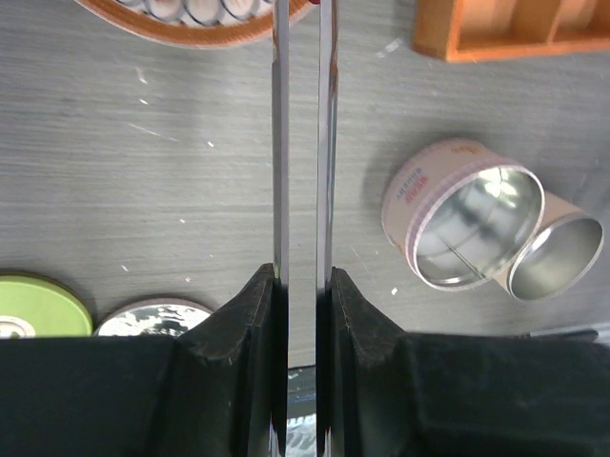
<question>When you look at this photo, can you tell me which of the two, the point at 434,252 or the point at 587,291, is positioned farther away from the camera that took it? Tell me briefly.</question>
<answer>It's the point at 587,291.</answer>
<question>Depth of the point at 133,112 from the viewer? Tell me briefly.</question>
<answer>The depth is 11 in.</answer>
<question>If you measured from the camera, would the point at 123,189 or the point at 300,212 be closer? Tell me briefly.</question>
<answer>Closer: the point at 123,189</answer>
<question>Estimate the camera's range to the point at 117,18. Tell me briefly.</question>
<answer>Roughly 8 in.</answer>
